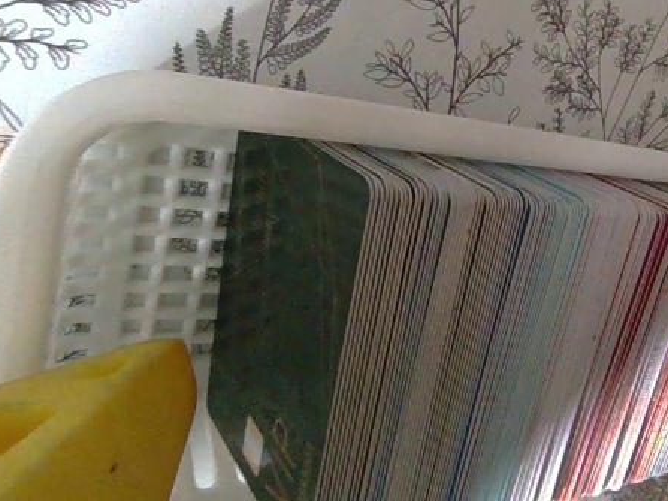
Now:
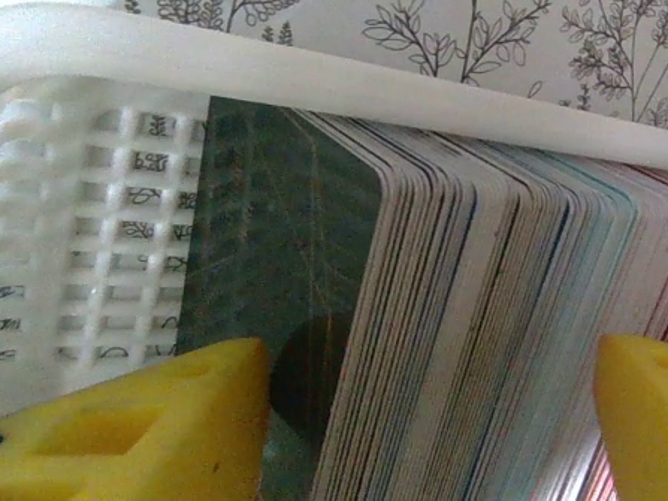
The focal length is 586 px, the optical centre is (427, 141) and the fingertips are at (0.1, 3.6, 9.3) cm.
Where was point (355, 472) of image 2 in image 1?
[365, 429]
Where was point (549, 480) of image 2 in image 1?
[535, 446]
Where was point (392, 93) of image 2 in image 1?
[382, 122]
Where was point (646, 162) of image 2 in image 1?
[606, 171]
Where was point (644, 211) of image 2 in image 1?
[596, 211]
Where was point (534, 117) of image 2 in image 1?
[502, 137]
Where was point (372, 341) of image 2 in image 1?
[372, 321]
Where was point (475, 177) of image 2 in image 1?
[450, 186]
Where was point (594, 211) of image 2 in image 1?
[551, 211]
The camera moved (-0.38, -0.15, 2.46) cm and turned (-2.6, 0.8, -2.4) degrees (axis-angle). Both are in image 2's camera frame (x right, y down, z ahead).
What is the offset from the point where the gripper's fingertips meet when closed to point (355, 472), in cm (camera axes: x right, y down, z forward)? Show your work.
In image 1: (365, 429)
Lens distortion: small
Corrected for the turn = (365, 429) rotated by (2.6, -0.8, 2.4) degrees = (347, 394)
Disparity in y = 394 - 472 = -78 px
Pixels from centre = 394 - 141 = 253 px
Depth = (focal length × move down - pixels from centre × move ahead) / disparity = (586 × (-0.15) - 253 × 2.46) / (-78) = (-87.9 - 622.38) / (-78) = -710.28 / (-78) = 9.1 cm
Right of the camera = (x - centre x) × depth / focal length = (355 - 427) × 9.1 / 586 = -1.1 cm
Down from the camera = (y - centre y) × depth / focal length = (472 - 141) × 9.1 / 586 = 5.1 cm
From the fingertips = (right, down, depth) - fingertips = (-1.1, 5.1, 9.1) - (0.1, 3.6, 9.3) = (-1.2, 1.5, -0.2) cm
Is that point where the fingertips would close? maybe
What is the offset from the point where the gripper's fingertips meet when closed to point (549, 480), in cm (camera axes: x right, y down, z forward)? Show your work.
In image 1: (535, 446)
Lens distortion: small
Corrected for the turn = (535, 446) rotated by (2.6, -0.8, 2.4) degrees = (512, 416)
Disparity in y = 416 - 480 = -64 px
Pixels from centre = 416 - 141 = 275 px
Depth = (focal length × move down - pixels from centre × move ahead) / disparity = (586 × (-0.15) - 275 × 2.46) / (-64) = (-87.9 - 676.5) / (-64) = -764.4 / (-64) = 11.9 cm
Right of the camera = (x - centre x) × depth / focal length = (549 - 427) × 11.9 / 586 = 2.5 cm
Down from the camera = (y - centre y) × depth / focal length = (480 - 141) × 11.9 / 586 = 6.9 cm
From the fingertips = (right, down, depth) - fingertips = (2.5, 6.9, 11.9) - (0.1, 3.6, 9.3) = (2.4, 3.3, 2.6) cm
Is that point where the fingertips would close? no
